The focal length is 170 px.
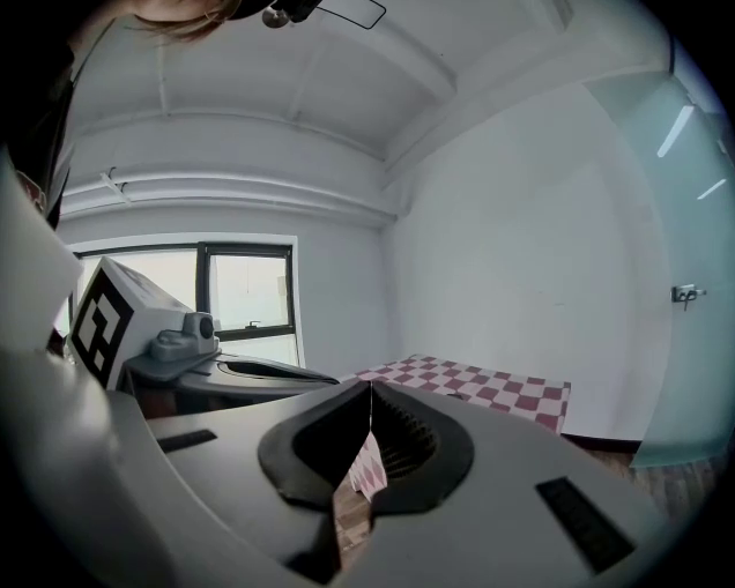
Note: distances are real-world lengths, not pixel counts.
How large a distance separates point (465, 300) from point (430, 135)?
1.812 m

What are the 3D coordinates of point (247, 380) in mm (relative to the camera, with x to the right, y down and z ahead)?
(-74, 53, 89)

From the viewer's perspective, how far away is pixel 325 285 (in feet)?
5.565

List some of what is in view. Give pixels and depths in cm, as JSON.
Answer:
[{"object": "checked table", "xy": [484, 385], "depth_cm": 54.7}]

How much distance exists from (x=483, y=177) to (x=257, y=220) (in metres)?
1.939

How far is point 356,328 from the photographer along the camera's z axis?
72.53 inches

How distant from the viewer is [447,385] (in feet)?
2.006

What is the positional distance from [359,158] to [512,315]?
244.3cm

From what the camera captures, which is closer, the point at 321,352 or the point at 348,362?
the point at 321,352

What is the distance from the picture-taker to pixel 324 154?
169.1cm

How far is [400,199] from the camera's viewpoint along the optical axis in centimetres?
182.2

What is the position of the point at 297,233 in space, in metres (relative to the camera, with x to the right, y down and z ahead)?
(-0.677, -0.581, 1.577)

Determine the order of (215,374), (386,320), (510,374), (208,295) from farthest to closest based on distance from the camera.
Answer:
(386,320) > (208,295) > (510,374) > (215,374)

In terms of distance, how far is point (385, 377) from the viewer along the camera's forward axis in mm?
770

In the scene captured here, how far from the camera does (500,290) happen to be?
3.465ft

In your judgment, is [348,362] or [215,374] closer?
[215,374]

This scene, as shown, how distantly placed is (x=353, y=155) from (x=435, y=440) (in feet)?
8.661

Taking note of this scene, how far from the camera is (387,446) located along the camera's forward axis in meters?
0.074
